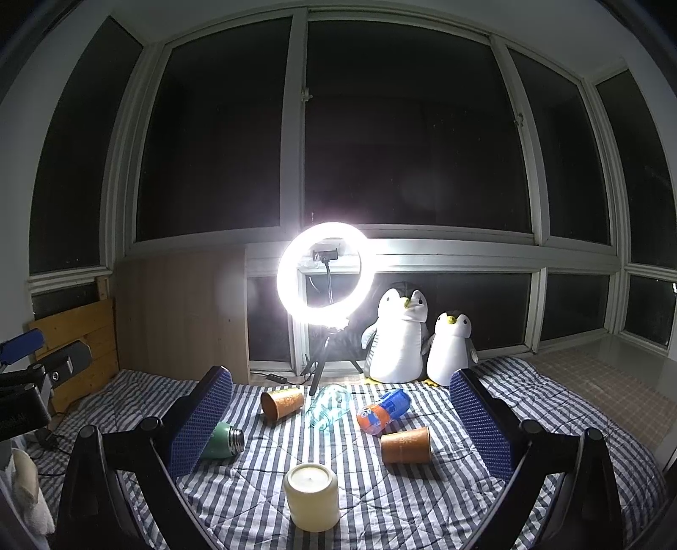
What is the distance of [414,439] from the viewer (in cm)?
38.9

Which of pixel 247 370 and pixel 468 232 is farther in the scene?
pixel 468 232

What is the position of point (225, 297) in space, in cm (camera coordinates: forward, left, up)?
(71.7, 33.2, -1.2)

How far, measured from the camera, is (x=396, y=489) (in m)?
0.339

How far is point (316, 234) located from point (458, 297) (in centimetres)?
54.3

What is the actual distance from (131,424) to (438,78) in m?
1.497

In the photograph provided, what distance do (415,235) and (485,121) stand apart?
59.5cm

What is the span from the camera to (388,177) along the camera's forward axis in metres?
0.774

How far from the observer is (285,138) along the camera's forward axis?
0.704 metres

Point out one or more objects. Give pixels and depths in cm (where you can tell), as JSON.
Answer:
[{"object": "orange soda bottle", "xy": [382, 411], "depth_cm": 49.7}, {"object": "tripod", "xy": [319, 364], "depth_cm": 70.9}, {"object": "clear glass", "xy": [329, 407]}, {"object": "cream cup", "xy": [312, 496], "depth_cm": 25.3}]

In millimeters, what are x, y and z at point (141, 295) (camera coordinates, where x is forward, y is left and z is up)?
(714, 678, -5)

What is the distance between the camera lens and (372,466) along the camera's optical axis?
1.319 ft

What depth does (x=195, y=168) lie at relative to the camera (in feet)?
2.388

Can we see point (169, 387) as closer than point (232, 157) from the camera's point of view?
Yes

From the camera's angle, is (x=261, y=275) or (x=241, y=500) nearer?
(x=241, y=500)

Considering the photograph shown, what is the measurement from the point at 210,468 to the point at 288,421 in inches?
8.77

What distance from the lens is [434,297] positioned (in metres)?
0.831

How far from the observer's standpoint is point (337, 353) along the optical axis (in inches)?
33.42
